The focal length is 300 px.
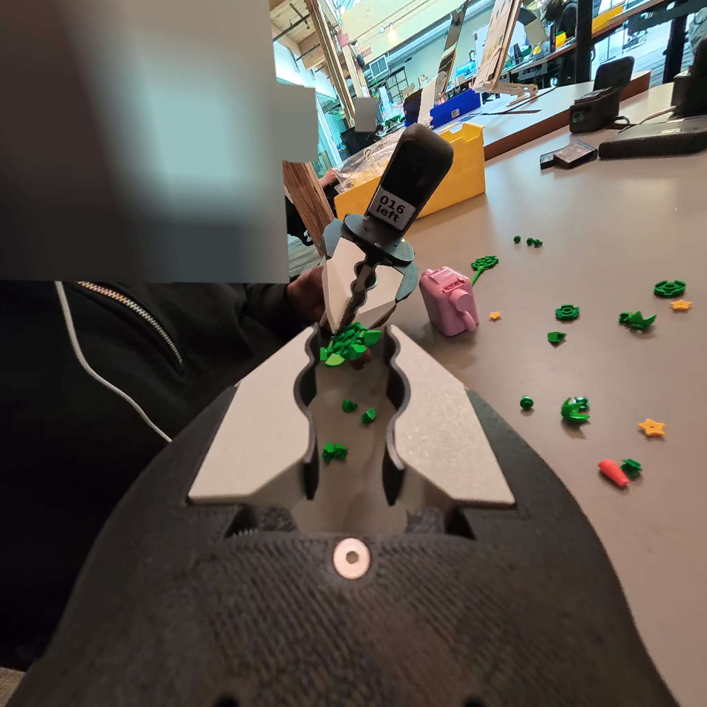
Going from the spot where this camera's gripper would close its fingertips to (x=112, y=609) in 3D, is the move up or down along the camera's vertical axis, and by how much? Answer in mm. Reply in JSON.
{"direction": "down", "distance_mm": 55}

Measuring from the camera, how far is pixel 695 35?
7.087ft

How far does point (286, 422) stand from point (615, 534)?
15.4cm

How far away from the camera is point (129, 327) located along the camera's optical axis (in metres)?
0.229

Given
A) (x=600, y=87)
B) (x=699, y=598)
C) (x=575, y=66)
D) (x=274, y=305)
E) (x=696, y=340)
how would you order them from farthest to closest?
(x=575, y=66) > (x=600, y=87) > (x=274, y=305) > (x=696, y=340) > (x=699, y=598)

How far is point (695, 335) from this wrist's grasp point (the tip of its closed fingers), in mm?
214

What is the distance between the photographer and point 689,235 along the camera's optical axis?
0.824ft

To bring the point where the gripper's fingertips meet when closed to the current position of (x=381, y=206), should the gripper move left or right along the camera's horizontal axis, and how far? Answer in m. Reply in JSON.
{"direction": "right", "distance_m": 0.026}

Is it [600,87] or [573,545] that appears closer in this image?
[573,545]

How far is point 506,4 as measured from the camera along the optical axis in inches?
36.71

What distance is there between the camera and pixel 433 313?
0.281 meters

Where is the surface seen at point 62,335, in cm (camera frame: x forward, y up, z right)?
(19.4, 1.2, -19.1)

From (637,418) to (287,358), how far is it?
18.9 cm

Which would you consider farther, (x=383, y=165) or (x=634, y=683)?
(x=383, y=165)

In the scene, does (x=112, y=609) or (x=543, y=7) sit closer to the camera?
(x=112, y=609)

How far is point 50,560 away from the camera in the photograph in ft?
0.560

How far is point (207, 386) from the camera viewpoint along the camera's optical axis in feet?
0.904

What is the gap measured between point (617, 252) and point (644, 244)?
0.068 ft

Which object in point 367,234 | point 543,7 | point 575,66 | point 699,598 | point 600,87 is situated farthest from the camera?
point 543,7

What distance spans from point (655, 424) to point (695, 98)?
59.9cm

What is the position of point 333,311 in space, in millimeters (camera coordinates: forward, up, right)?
(192, 27, -13)

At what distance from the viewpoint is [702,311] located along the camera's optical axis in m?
0.194

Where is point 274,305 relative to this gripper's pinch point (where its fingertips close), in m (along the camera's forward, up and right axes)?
(0.221, 0.046, -0.100)

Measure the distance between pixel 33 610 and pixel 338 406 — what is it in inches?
8.75

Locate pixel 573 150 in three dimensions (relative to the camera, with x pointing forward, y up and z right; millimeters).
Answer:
(483, 331, 359)

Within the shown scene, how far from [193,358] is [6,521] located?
0.154 metres

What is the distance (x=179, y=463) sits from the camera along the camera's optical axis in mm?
70
